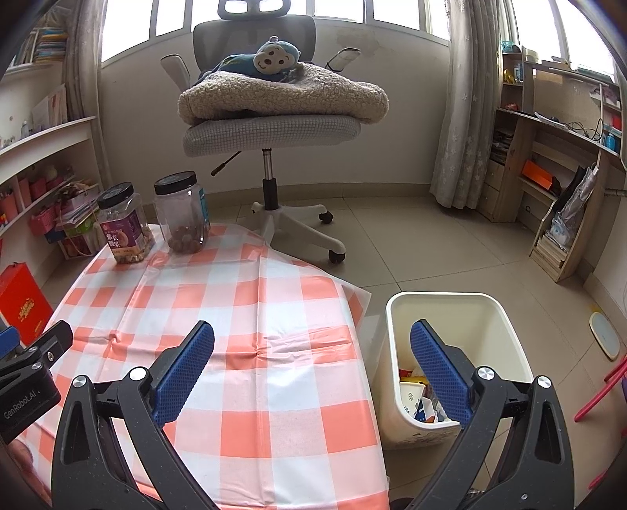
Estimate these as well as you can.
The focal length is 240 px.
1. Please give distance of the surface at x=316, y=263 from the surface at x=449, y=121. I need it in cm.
approx 106.1 centimetres
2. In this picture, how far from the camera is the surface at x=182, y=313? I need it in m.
I'd estimate 0.336 metres.
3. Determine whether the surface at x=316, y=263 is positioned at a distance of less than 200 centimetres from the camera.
yes
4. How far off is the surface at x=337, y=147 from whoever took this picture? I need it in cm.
Looks like 124.1 centimetres.
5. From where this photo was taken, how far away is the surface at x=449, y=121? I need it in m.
Depth: 1.009 metres.
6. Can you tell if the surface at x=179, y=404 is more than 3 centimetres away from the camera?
yes
